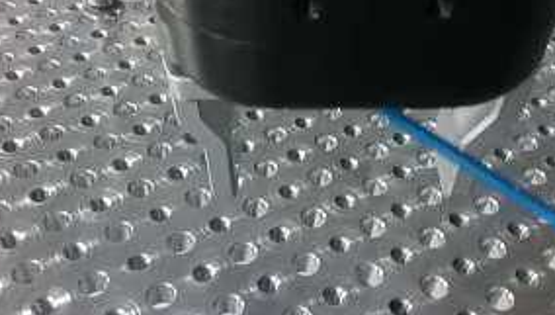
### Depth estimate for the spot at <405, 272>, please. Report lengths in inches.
7.3

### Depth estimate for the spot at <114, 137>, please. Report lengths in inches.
8.8

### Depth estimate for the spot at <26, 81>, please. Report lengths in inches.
9.6

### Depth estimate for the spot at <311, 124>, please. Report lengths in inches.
9.4

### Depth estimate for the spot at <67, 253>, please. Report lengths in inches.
7.2

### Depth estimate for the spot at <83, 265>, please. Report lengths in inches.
7.1

